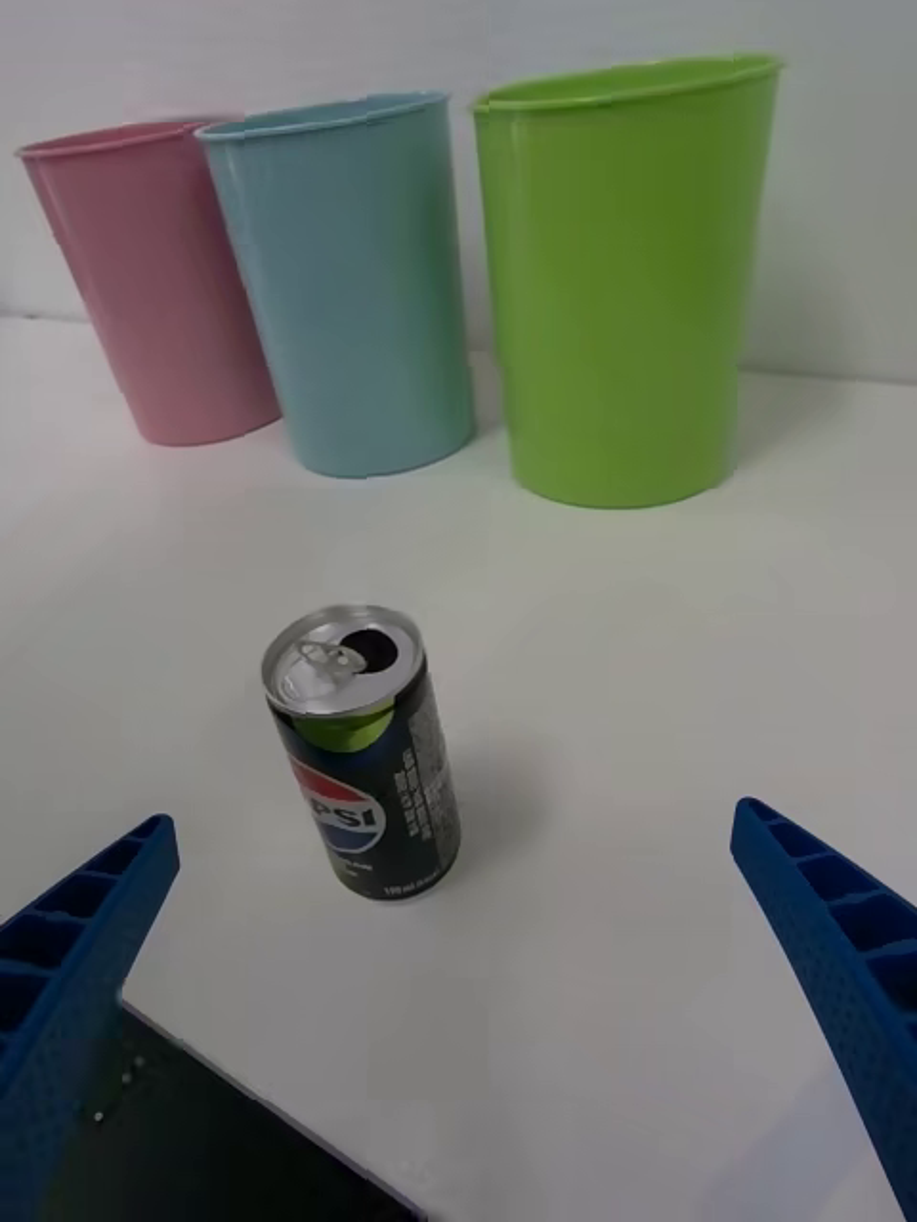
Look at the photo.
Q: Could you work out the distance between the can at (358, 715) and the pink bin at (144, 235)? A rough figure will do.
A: ~48 centimetres.
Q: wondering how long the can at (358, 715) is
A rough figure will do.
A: ~11 centimetres.
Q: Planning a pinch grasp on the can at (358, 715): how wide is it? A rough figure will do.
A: ~5 centimetres.
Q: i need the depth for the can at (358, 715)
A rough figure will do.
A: ~22 centimetres.
